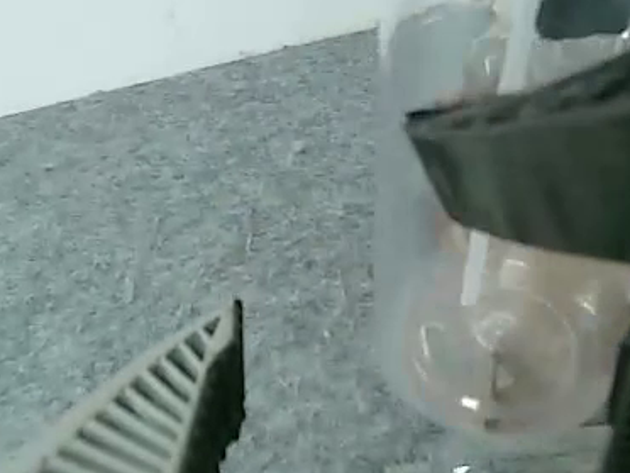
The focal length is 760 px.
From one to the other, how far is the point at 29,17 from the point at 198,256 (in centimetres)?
19.9

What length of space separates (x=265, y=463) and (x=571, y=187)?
210mm

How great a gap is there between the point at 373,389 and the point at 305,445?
0.03 meters

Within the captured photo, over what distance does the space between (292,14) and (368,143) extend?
0.14 metres

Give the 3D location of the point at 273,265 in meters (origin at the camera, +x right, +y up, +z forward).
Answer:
(-0.017, -0.012, 0.317)

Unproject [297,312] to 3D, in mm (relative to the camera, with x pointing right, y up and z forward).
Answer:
(-7, -30, 301)

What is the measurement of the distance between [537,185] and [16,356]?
26.7 cm

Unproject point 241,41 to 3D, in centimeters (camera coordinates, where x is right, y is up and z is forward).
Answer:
(-4.5, 11.9, 46.0)

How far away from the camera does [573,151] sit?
0.233 ft

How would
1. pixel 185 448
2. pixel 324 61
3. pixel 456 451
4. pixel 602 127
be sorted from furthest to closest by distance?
pixel 324 61 > pixel 456 451 > pixel 185 448 > pixel 602 127

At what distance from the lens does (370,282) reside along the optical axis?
0.31 meters

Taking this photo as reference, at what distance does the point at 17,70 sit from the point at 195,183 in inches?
6.41

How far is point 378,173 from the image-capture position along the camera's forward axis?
345 mm

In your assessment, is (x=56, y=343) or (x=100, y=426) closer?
(x=100, y=426)

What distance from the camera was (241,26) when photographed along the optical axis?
17.82 inches

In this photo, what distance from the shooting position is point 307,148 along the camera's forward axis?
0.36m

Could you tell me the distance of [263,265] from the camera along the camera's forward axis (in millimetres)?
318

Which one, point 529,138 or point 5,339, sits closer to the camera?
point 529,138

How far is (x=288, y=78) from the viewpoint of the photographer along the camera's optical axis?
0.40 meters

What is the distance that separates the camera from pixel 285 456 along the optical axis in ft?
0.86

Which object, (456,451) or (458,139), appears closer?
(458,139)

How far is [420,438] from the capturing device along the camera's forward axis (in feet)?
0.86

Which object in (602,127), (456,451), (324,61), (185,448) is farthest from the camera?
(324,61)
